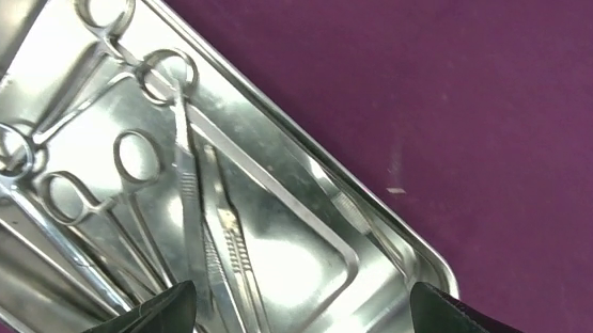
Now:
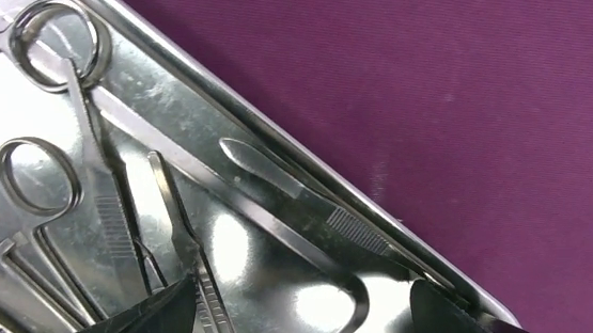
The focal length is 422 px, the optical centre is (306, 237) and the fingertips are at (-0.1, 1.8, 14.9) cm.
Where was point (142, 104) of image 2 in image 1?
[211, 112]
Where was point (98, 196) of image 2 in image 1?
[182, 172]
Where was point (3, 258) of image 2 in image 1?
[105, 212]
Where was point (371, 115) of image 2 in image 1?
[390, 110]
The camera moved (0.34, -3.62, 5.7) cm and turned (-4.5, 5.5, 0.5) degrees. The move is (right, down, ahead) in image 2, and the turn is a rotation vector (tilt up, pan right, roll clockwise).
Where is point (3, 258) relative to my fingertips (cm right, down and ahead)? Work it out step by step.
Same point in image 1: (105, 212)
Lens distortion: small
Without the rotation = (105, 212) rotated by (4.5, -5.5, -0.5) degrees = (50, 178)
Shift in y = 178 - 258 = -80 px
Pixels from centre = 178 - 237 = -59 px
Depth = (focal length * move down - pixels from centre * move ahead) / shift = (422 * (-3.62) - (-59) * 5.7) / (-80) = (-1527.64 - (-336.3)) / (-80) = -1191.34 / (-80) = 14.9 cm
Right of the camera ≈ -10.9 cm
Down from the camera ≈ 0.8 cm
From the fingertips = (right, down, depth) - fingertips = (-10.9, 0.8, 14.9) - (-0.1, 1.8, 14.9) = (-10.8, -1.0, 0.0) cm
Would the fingertips close on that exact spot? no
